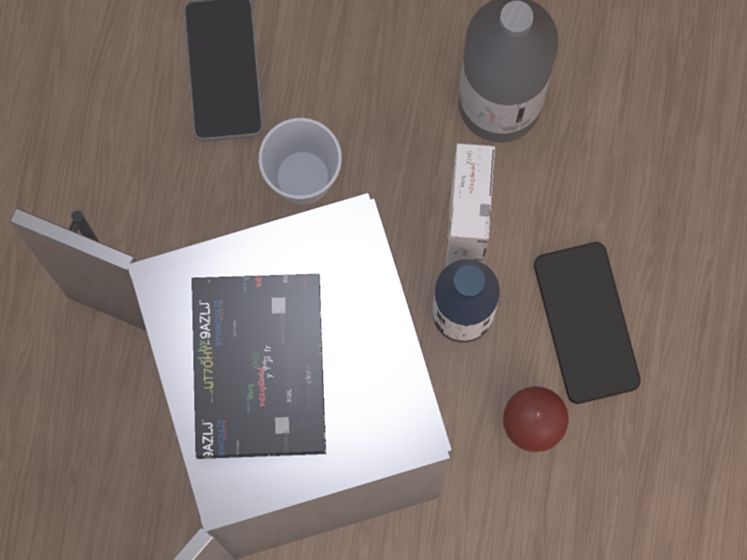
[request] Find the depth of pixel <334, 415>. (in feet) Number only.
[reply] 6.6
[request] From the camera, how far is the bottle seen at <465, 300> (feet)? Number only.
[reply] 7.5
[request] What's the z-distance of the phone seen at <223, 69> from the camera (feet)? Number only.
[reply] 8.1
